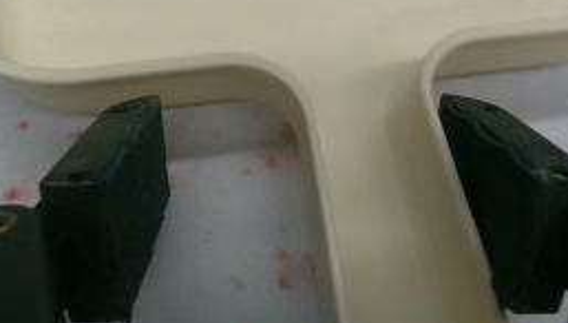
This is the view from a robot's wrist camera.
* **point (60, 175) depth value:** 7 centimetres
